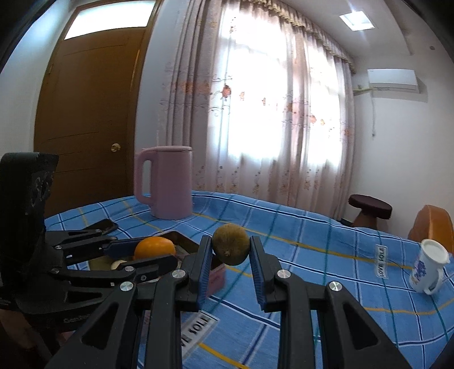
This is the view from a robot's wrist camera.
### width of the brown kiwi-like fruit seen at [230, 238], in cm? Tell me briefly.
Just about 2.4 cm.

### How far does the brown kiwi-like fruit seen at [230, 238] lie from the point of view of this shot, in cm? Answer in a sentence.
The brown kiwi-like fruit seen at [230, 238] sits about 10.9 cm away.

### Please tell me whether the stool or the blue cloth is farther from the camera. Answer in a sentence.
The stool, it's more distant.

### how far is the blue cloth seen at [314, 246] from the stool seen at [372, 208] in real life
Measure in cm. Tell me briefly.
Roughly 169.0 cm in a straight line.

